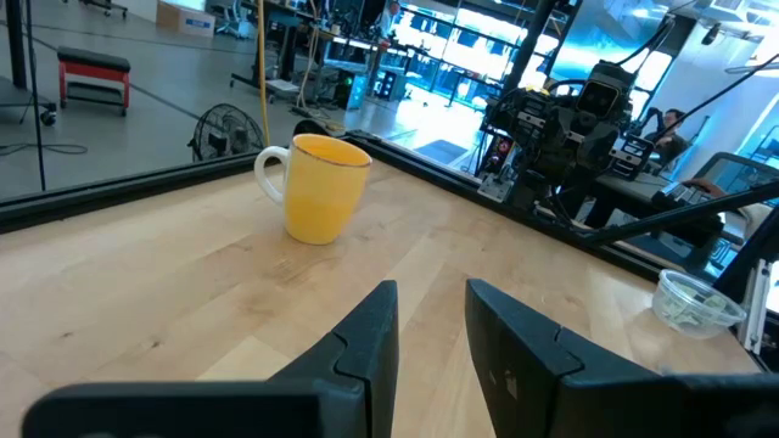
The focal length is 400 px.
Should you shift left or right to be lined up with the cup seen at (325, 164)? left
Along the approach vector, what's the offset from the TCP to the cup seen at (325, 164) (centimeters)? 28.3
